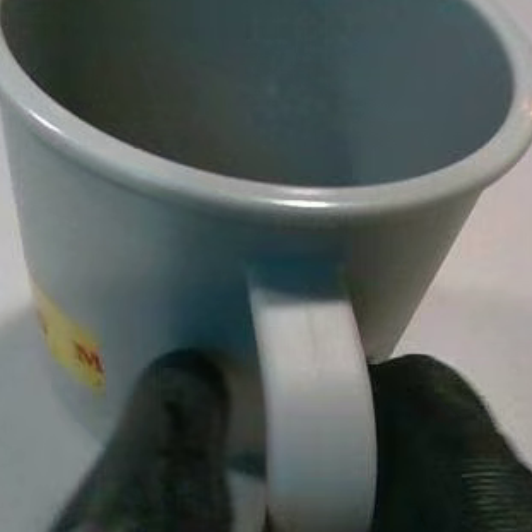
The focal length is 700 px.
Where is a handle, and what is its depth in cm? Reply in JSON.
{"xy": [317, 392], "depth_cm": 7.4}
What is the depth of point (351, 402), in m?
0.074
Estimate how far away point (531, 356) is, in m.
0.197
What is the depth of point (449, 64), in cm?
12.0
